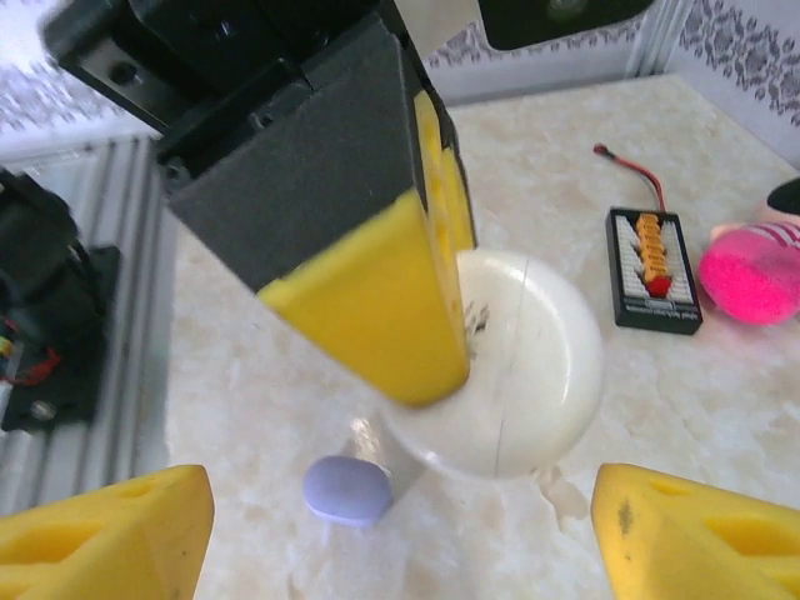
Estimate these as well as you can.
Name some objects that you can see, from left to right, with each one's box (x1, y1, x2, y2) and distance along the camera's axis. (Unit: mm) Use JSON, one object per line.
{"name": "purple oval object", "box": [304, 456, 391, 526], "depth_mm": 323}
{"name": "black parallel charging board", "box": [606, 208, 702, 335], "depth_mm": 433}
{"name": "pink plush toy", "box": [698, 179, 800, 325], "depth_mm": 393}

